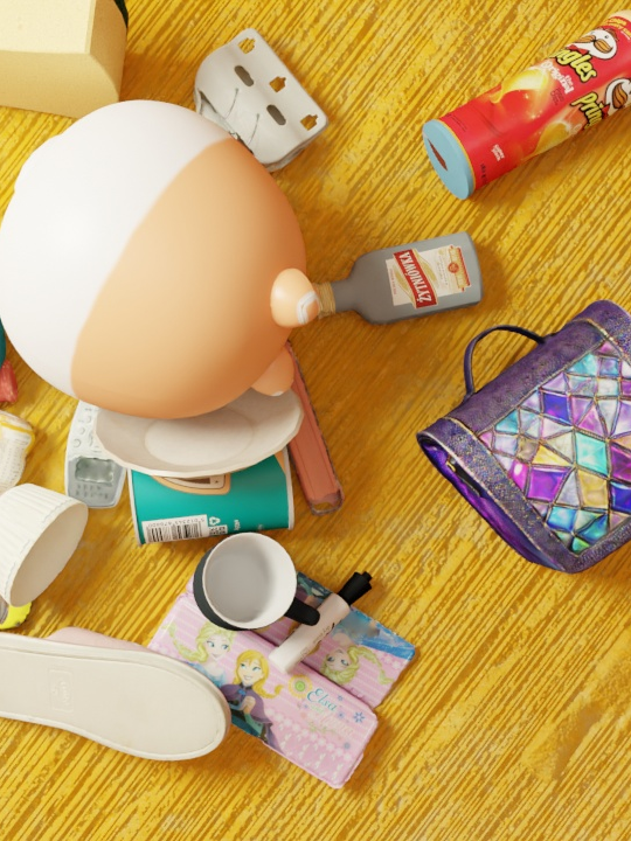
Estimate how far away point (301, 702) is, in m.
1.020
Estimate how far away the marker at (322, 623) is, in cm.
102.1
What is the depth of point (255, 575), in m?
0.941
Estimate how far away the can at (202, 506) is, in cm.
100.2
